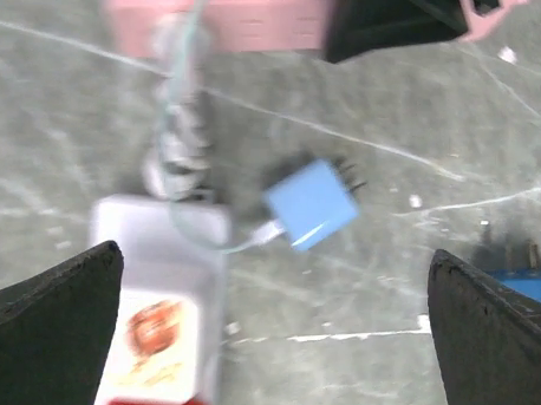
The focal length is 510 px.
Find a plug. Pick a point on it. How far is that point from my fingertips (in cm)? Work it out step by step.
Where the fingertips would meet: at (275, 256), depth ≈ 14.9 cm
Plug: at (310, 202), depth ≈ 29.2 cm
Forward = object depth − fingertip depth = 29.2 − 14.9 = 14.3 cm
Right of the fingertips ≈ 1.4 cm
Down from the fingertips ≈ -1.4 cm
Straight-line distance = √(forward² + right² + down²) = √(14.3² + 1.4² + (-1.4)²) = 14.4 cm
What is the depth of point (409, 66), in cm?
31.6
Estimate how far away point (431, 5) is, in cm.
20.8
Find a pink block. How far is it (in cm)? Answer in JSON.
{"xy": [267, 11], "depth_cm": 23.8}
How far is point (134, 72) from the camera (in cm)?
32.0
